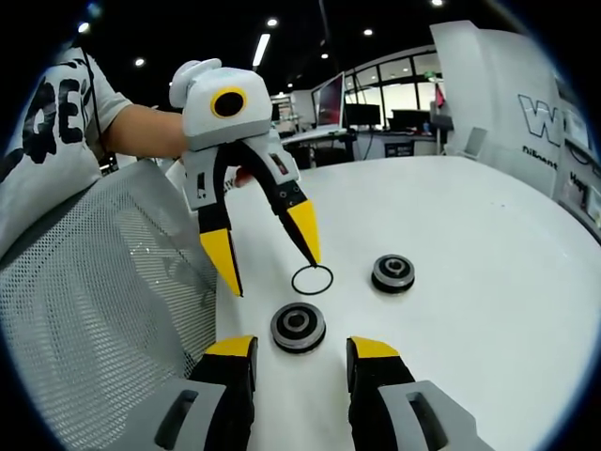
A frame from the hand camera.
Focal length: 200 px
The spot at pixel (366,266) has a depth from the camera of 20.8 cm.
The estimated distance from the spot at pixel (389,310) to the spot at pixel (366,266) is 6.2 cm.
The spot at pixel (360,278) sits 19.4 cm from the camera.
